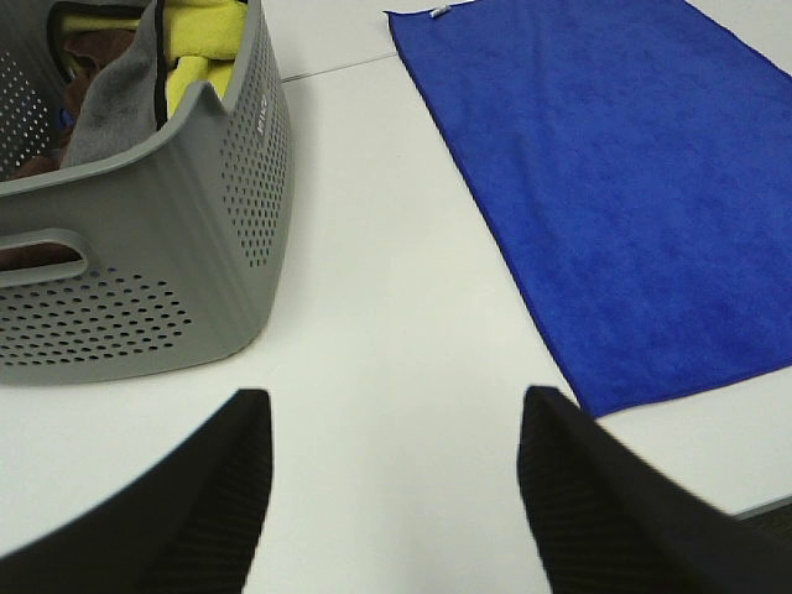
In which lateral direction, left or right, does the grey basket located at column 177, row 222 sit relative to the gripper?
left
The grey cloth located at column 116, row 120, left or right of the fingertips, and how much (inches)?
8.2 inches to the left
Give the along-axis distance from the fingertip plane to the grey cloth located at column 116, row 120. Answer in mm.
roughly 386 millimeters
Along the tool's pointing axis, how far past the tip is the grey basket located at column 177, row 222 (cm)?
roughly 23.5 centimeters
